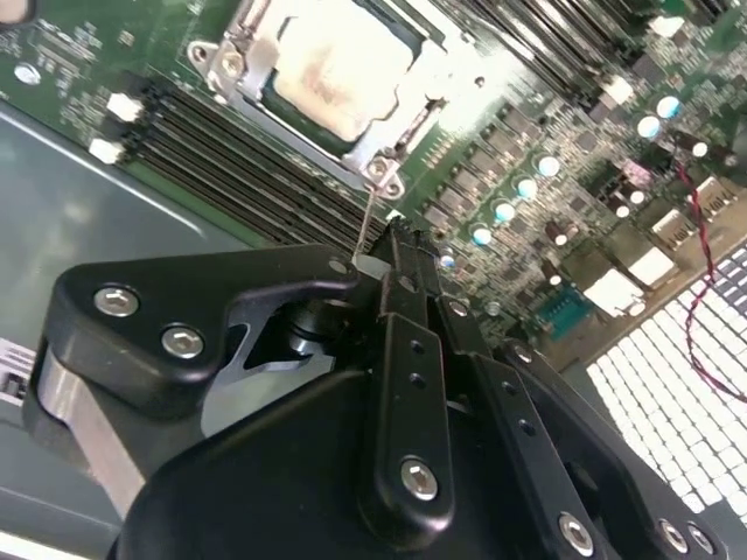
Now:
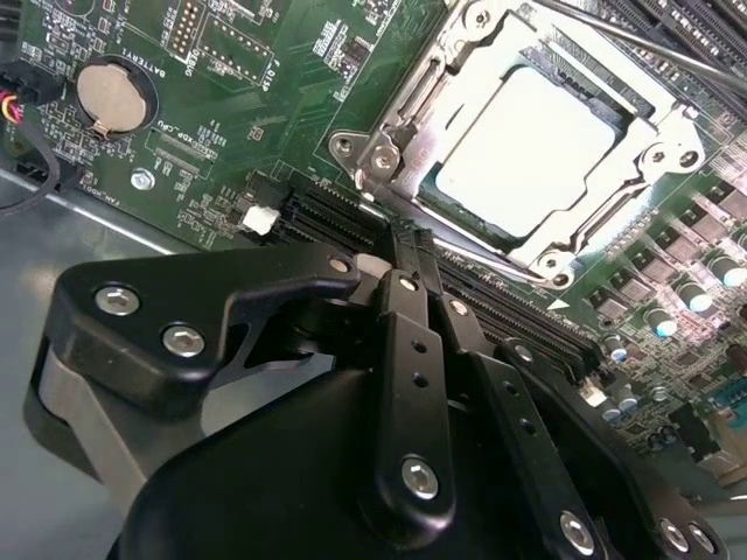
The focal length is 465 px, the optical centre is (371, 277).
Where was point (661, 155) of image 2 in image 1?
[454, 76]
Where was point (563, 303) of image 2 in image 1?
[398, 214]
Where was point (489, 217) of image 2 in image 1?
[321, 122]
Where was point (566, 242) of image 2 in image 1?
[391, 152]
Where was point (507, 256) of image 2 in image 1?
[342, 161]
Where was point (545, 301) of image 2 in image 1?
[384, 211]
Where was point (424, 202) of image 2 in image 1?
[267, 106]
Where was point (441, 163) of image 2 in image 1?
[277, 70]
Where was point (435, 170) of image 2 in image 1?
[273, 76]
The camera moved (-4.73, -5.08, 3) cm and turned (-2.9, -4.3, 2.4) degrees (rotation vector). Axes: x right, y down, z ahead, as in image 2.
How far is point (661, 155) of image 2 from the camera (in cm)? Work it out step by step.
Match in image 1: (454, 76)
Lens distortion: small
With the camera's turn undone = (454, 76) rotated by (2.9, 4.3, -2.4) degrees = (484, 40)
Disparity in x = 484 - 661 = -177 px
Pixels from centre = 484 - 371 = 113 px
Depth = (focal length * move right - pixels from centre * move ahead) / disparity = (465 * (-4.73) - 113 * 3) / (-177) = (-2199.45 - 339) / (-177) = -2538.45 / (-177) = 14.3 cm
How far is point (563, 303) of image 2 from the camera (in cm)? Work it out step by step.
Match in image 1: (398, 214)
Lens distortion: small
With the camera's turn undone = (398, 214) rotated by (2.9, 4.3, -2.4) degrees = (430, 187)
Disparity in x = 430 - 563 = -133 px
Pixels from centre = 430 - 371 = 59 px
Depth = (focal length * move right - pixels from centre * move ahead) / disparity = (465 * (-4.73) - 59 * 3) / (-133) = (-2199.45 - 177) / (-133) = -2376.45 / (-133) = 17.9 cm
